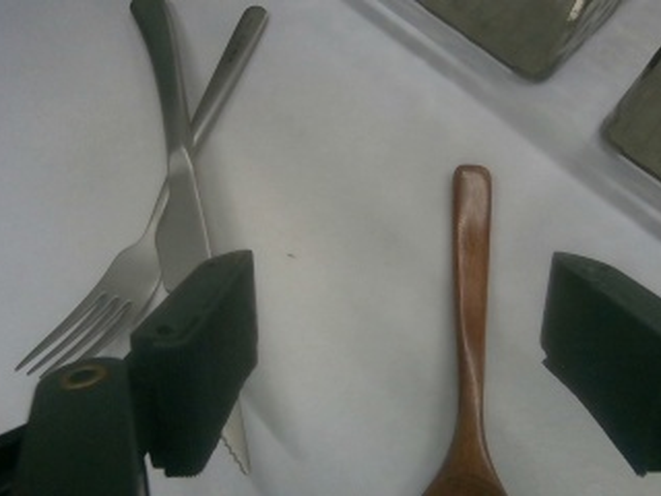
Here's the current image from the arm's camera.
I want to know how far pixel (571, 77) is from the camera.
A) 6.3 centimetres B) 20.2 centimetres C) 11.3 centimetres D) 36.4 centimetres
B
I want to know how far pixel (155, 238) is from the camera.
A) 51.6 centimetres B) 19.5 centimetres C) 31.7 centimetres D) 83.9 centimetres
B
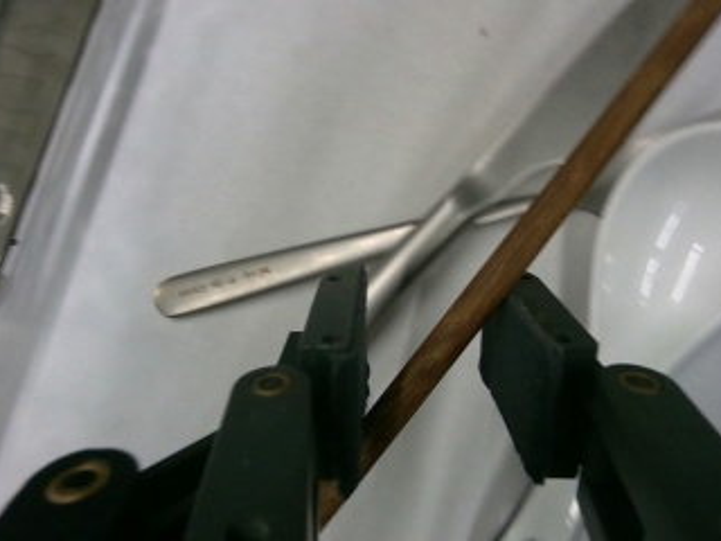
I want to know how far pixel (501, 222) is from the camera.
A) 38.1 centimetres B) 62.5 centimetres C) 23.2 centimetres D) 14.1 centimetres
D
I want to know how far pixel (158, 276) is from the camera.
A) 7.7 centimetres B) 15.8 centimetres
B
